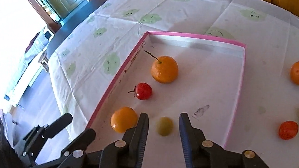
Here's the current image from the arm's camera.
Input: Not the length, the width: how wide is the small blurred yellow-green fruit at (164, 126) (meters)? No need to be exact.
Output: It measures about 0.02 m.
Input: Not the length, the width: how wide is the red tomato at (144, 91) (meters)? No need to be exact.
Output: It measures about 0.03 m.
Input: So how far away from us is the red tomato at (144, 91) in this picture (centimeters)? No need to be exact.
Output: I'd say 20 cm.
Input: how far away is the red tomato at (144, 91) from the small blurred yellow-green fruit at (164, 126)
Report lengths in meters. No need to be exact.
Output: About 0.06 m, straight-line.
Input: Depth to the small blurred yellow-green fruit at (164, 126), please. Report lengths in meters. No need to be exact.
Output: The camera is 0.18 m from the small blurred yellow-green fruit at (164, 126).
